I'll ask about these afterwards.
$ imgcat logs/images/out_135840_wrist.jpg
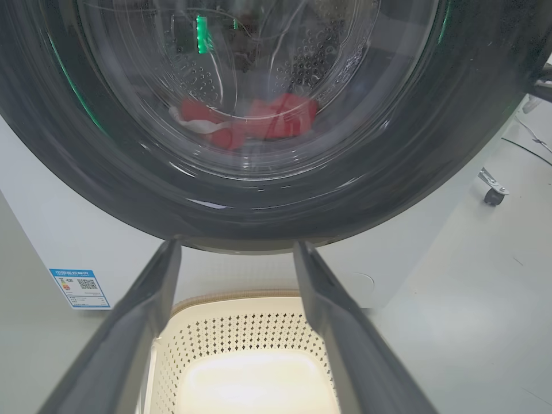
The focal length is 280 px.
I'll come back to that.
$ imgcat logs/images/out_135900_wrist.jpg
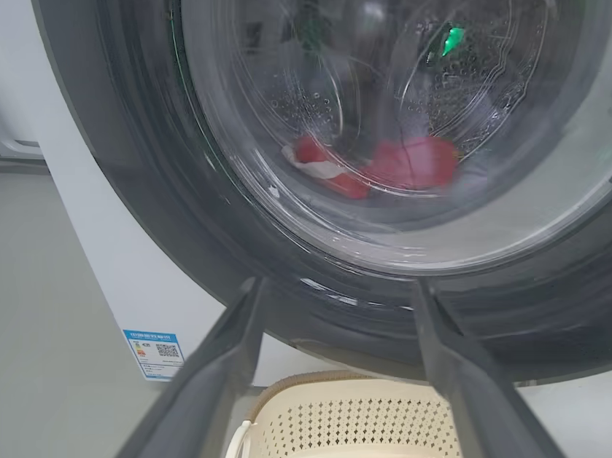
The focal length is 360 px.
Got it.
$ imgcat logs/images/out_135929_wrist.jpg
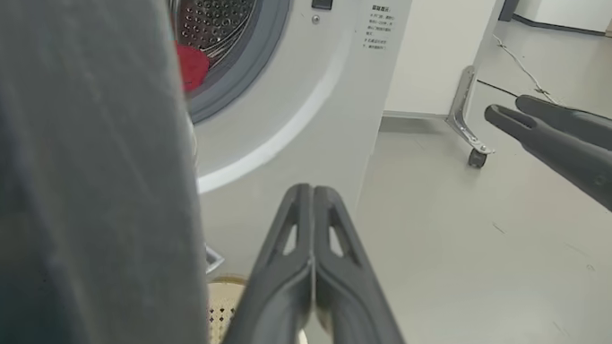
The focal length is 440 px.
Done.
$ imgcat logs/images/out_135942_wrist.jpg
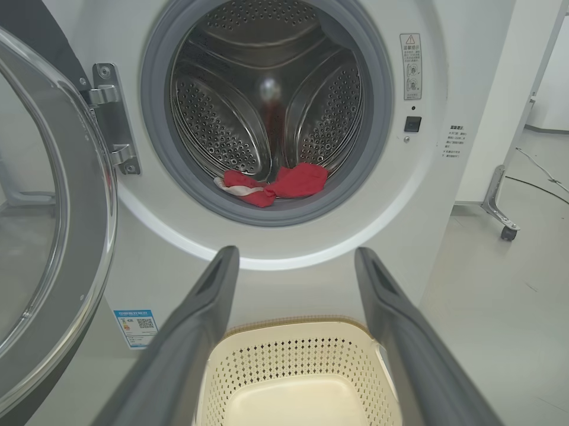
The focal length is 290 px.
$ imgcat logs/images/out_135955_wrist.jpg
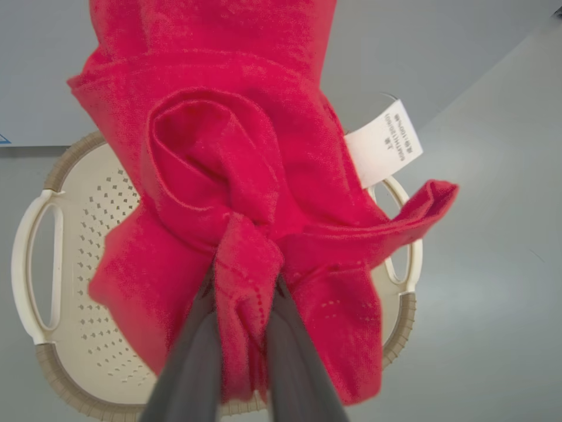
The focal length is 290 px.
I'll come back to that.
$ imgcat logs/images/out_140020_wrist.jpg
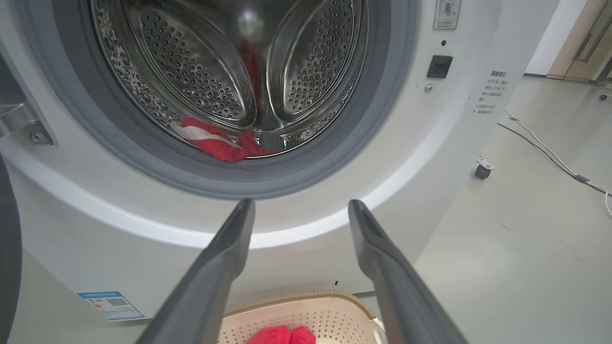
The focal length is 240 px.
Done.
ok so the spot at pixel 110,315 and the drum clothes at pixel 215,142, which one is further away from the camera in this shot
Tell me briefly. The spot at pixel 110,315 is deeper.
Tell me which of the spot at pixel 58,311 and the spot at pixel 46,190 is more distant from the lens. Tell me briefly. Probably the spot at pixel 58,311.
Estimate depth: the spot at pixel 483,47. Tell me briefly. Depth: 8.0 in.
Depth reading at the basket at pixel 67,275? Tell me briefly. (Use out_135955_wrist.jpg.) About 8.7 in from the camera.
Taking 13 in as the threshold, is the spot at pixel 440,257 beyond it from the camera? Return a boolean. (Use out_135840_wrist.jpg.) true
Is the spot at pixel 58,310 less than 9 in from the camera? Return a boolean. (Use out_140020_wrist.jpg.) false
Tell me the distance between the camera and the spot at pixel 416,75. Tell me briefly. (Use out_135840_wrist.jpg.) It's about 10.5 in away.
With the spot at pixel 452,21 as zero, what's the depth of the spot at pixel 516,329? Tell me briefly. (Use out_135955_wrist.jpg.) 6.8 in behind.
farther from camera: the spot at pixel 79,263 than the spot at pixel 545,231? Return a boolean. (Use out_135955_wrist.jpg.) false
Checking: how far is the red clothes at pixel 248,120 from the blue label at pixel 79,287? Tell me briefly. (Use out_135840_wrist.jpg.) About 13.6 in, straight-line.
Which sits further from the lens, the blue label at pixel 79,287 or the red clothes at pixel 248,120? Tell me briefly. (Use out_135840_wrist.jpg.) Looks like the blue label.
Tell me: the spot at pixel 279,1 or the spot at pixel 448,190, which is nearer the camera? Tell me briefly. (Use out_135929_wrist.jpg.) The nearer one is the spot at pixel 279,1.
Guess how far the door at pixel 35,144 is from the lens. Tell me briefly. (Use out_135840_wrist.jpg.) Its depth is about 8.5 in.
